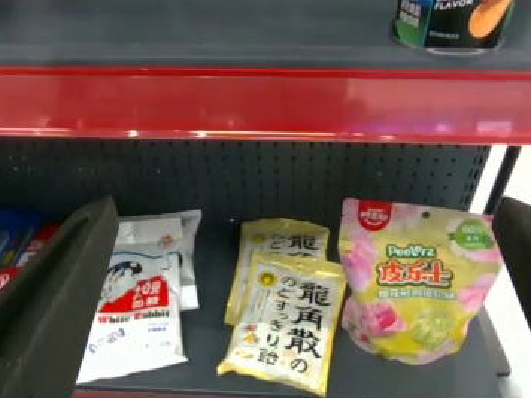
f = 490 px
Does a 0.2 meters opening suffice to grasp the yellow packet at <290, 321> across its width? Yes
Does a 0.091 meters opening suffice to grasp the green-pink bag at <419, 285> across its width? No
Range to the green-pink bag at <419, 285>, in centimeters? About 54.5 centimeters
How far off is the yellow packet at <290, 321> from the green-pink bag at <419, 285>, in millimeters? About 170 millimeters
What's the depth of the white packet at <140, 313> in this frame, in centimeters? About 62.3 centimeters
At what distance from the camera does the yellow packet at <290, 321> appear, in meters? About 0.624 meters
